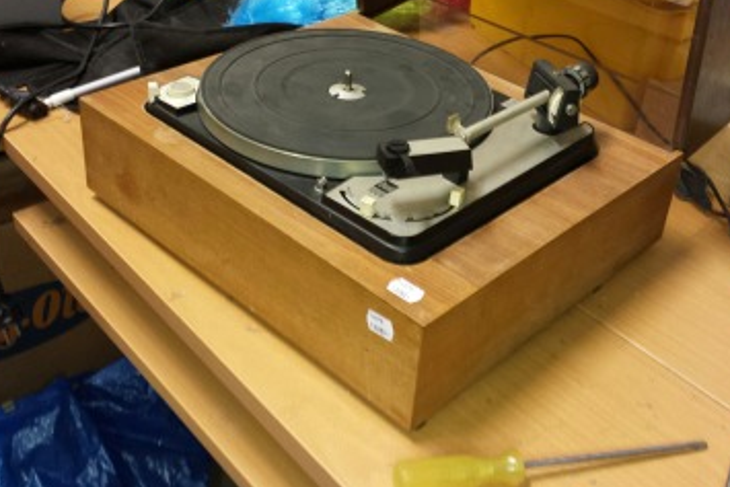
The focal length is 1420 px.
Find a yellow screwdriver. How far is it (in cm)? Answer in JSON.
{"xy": [500, 471], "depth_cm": 112.7}
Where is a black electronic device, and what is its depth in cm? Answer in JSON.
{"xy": [381, 132], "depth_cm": 126.1}
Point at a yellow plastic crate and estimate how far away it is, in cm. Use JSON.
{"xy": [599, 9], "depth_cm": 153.0}
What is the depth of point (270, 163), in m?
1.231
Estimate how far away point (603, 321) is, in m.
1.278
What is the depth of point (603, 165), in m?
1.290
